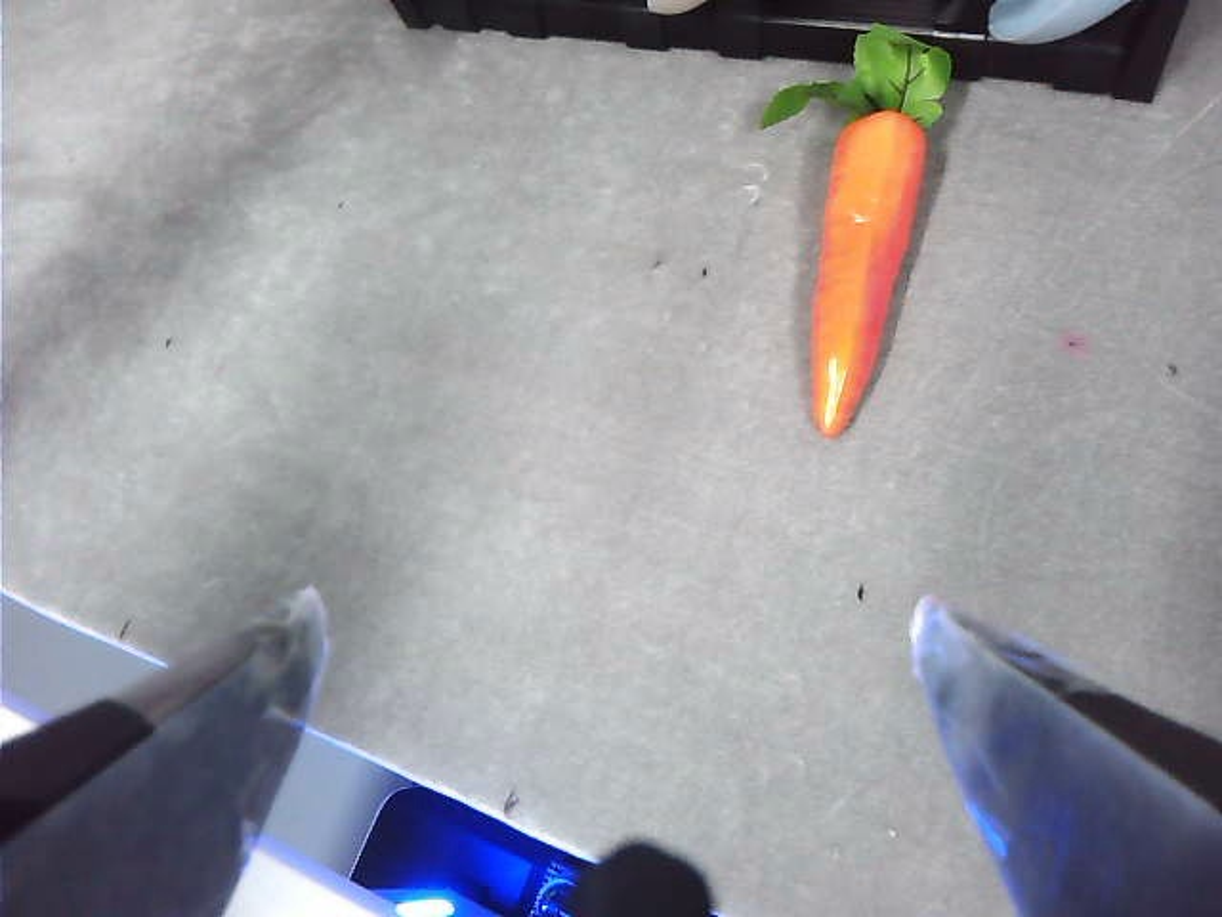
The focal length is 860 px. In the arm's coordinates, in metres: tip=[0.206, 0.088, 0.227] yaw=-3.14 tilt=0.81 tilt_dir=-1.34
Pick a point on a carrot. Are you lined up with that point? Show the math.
Carrot: pixel (902, 77)
Going straight down, the gripper lands at: (752, 751)
Offset right in the image ≈ 0.082 m
Offset up in the image ≈ 0.275 m
Image right, in the arm's axes = (cos(yaw), sin(yaw)) = (cos(-3.14), sin(-3.14)) = (-1.000, -0.002)
Image up, in the arm's axes = (-sin(yaw), cos(yaw)) = (0.002, -1.000)
Move = offset right × image right + offset up × image up = 0.082 × (-1.000, -0.002) + 0.275 × (0.002, -1.000) = (-0.081, -0.275) m
Target = tip + move = (0.206, 0.088) + (-0.081, -0.275) = (0.125, -0.187) m
Length of the move = √((-0.081)² + (-0.275)²) = 0.287 m
Lined up (within 0.02 m)? 0.287 ≥ 0.02, so no
